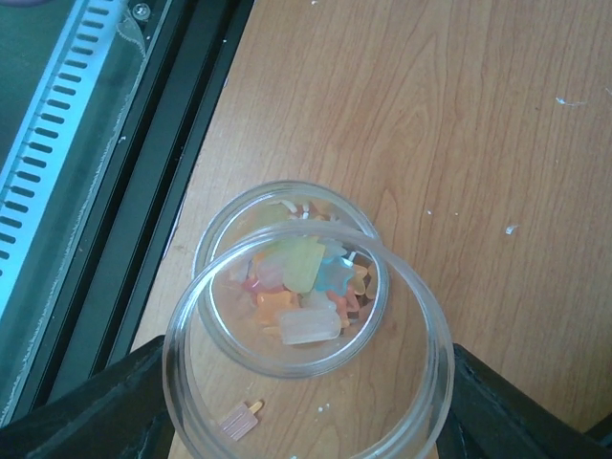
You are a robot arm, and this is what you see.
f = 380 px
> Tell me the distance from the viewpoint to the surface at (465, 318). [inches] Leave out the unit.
8.8
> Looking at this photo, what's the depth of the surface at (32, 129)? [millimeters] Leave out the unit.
261
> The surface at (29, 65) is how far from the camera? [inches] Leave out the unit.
10.6
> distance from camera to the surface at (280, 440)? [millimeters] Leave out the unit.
223
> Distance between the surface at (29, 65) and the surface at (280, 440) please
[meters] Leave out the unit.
0.310
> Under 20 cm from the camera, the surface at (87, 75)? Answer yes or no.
no
